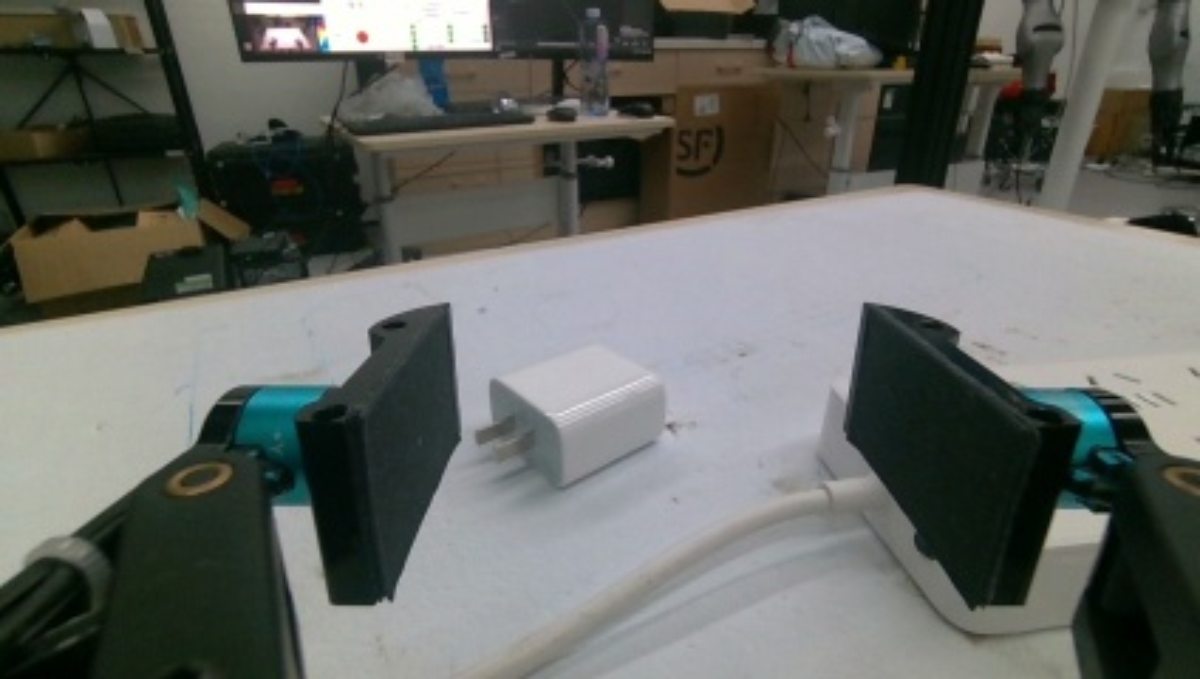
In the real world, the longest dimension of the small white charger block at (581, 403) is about 6.5 centimetres.
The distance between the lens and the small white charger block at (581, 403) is 21.0 centimetres.
